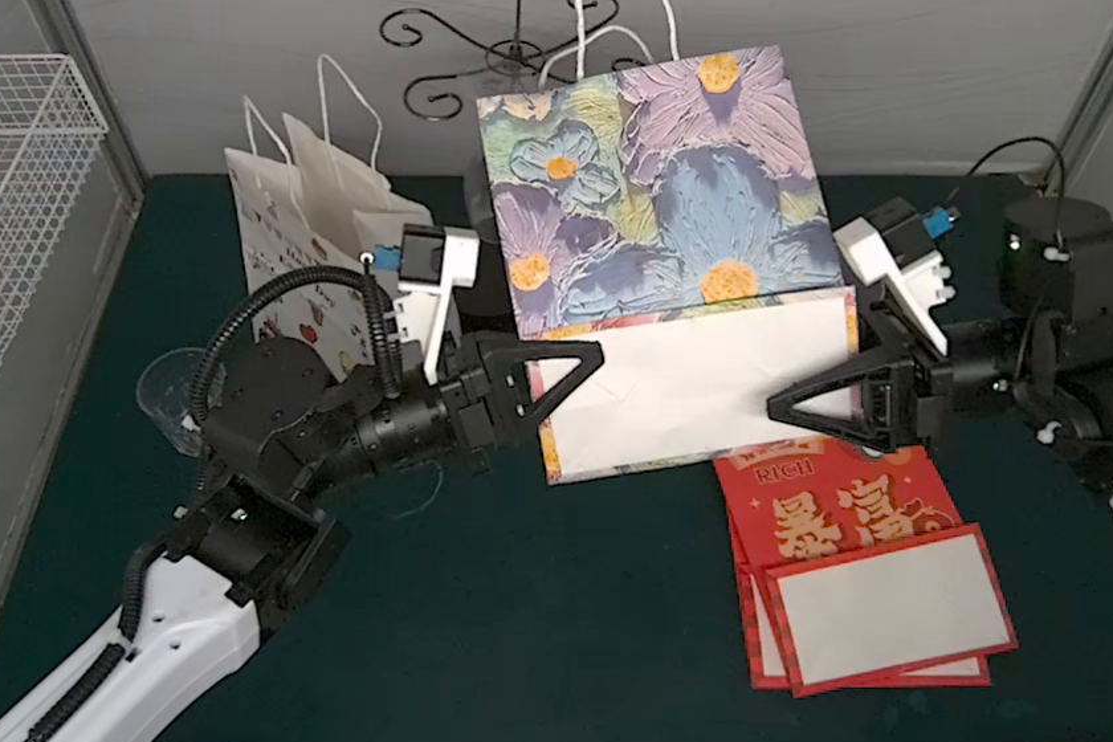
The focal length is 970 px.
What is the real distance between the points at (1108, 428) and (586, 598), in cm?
50.9
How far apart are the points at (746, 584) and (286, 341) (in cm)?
53.9
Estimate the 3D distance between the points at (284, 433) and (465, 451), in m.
0.11
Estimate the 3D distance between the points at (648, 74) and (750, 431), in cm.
23.9
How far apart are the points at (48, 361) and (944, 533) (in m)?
0.94
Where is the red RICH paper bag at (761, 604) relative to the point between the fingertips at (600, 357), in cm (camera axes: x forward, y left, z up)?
25.5, -15.5, -24.6
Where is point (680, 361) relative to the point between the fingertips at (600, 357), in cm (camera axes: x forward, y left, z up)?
-0.3, -5.0, -0.2
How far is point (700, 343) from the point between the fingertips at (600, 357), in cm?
6.3
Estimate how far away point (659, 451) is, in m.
0.63
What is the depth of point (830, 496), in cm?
94.6
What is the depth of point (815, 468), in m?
0.96
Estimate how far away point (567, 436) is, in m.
0.62
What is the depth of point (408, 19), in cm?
90.5
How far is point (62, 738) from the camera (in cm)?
45.1
